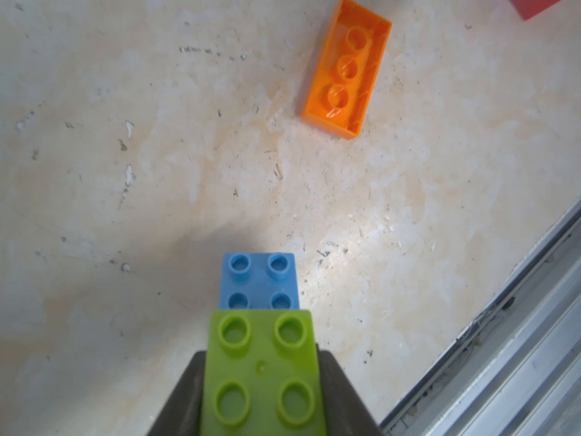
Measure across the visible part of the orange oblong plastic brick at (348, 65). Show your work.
Real span: about 6.5 cm
Edges: (328, 130), (366, 8)
Span in pixels = sqrt((366 - 328)^2 + (130 - 8)^2) = 128 px
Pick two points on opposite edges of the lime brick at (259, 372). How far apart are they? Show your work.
Real span: about 3.0 cm
Edges: (205, 372), (319, 372)
Span in pixels = 319 - 205 = 114 px
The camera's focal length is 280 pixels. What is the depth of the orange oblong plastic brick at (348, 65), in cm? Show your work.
Depth = focal length * real span / span in pixels = 280 * 6.5 / 128 = 14.2 cm
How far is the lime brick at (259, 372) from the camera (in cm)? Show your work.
Depth = focal length * real span / span in pixels = 280 * 3.0 / 114 = 7.4 cm
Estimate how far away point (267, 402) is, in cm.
7.1
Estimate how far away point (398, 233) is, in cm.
16.6
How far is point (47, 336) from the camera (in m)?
0.13
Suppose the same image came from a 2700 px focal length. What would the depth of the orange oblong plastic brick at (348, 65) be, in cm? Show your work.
Depth = focal length * real span / span in pixels = 2700 * 6.5 / 128 = 137.1 cm
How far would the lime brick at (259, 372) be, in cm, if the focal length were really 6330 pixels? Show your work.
Depth = focal length * real span / span in pixels = 6330 * 3.0 / 114 = 166.6 cm
